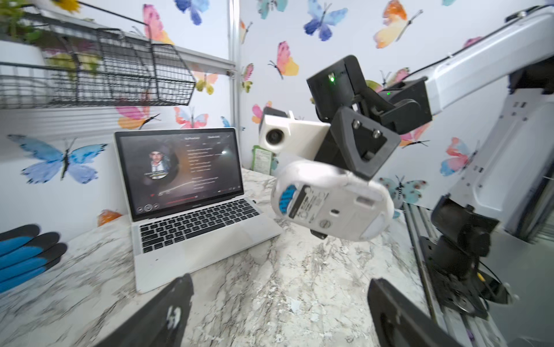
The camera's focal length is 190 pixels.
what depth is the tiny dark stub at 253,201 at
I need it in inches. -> around 24.1 in
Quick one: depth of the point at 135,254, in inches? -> around 15.3 in
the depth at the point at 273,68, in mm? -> around 744 mm
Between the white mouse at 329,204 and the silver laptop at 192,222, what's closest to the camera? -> the white mouse
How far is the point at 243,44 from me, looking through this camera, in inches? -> around 30.2 in
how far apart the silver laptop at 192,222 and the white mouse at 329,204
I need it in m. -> around 0.435 m
